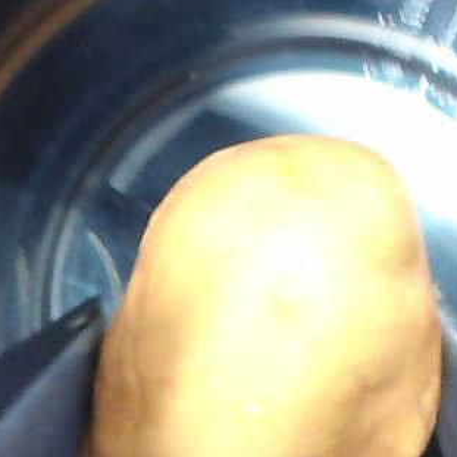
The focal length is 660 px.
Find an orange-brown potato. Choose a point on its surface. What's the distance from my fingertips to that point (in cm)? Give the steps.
Where the fingertips would meet: at (264, 313), depth ≈ 13.4 cm
Orange-brown potato: at (269, 218), depth ≈ 10.1 cm
Ahead = object depth − fingertip depth = 10.1 − 13.4 = -3.3 cm
Right of the fingertips ≈ 0.1 cm
Down from the fingertips ≈ -2.1 cm
Straight-line distance = √(ahead² + right² + down²) = √((-3.3)² + 0.1² + (-2.1)²) = 3.9 cm
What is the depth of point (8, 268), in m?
0.157
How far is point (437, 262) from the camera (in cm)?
16.8
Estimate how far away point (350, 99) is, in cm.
17.4
